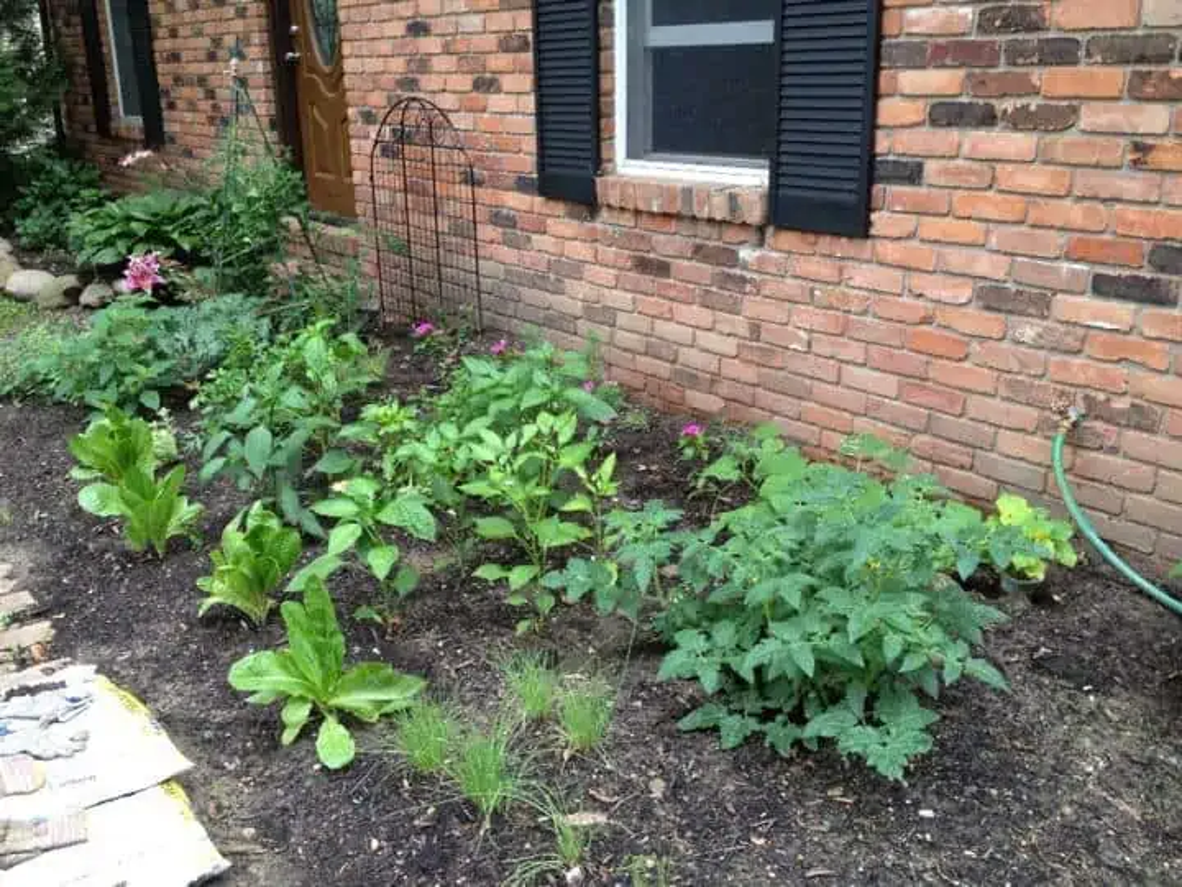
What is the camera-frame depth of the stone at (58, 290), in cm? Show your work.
Opposite edges: (35, 297), (82, 289)
Physical span across the line of sight: about 31.1 cm
Span in the image = sqrt((82 - 35)^2 + (297 - 289)^2) = 48 px
Focal length: about 1110 px
Depth = focal length * physical span / span in the image = 1110 * 31.1 / 48 = 719.2 cm
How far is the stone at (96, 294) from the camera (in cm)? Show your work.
Opposite edges: (79, 295), (114, 295)
Physical span across the line of sight: about 22.8 cm
Span in the image = 114 - 79 = 35 px
Depth = focal length * physical span / span in the image = 1110 * 22.8 / 35 = 723.1 cm
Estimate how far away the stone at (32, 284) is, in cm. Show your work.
Opposite edges: (6, 279), (50, 283)
Physical span across the line of sight: about 30.1 cm
Span in the image = sqrt((50 - 6)^2 + (283 - 279)^2) = 44 px
Depth = focal length * physical span / span in the image = 1110 * 30.1 / 44 = 759.3 cm
